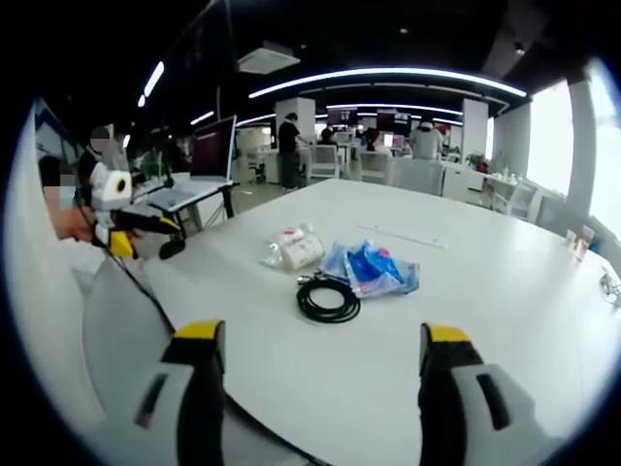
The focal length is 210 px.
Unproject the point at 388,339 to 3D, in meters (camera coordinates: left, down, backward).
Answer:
(-0.111, 0.166, -0.283)

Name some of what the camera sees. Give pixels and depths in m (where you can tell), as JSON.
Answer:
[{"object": "blue plastic packet", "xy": [374, 269], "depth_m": 0.387}, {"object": "black coiled cable", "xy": [328, 298]}, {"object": "thin pale strip", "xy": [412, 235], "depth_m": 0.590}, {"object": "stand", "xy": [229, 202], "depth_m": 0.839}, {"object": "white table", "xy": [505, 291]}]

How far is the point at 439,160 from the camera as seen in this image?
2.362 metres

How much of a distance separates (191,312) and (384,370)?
36.4 cm

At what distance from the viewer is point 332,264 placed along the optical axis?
452mm

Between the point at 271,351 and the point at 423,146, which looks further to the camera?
the point at 423,146

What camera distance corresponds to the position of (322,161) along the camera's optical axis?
2.917 m

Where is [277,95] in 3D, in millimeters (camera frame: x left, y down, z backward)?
(1269, -4221, -4985)

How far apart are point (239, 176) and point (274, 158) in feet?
4.438

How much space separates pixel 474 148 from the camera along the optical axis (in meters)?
3.776

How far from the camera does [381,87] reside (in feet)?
13.903

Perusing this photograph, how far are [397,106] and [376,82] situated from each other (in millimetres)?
1075

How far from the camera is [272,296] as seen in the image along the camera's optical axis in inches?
15.02

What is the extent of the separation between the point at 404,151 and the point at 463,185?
113.0 centimetres

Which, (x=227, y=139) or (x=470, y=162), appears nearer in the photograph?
(x=227, y=139)

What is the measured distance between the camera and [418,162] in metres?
1.265

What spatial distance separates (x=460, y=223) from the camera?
66.1cm

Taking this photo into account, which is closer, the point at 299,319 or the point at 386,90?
the point at 299,319
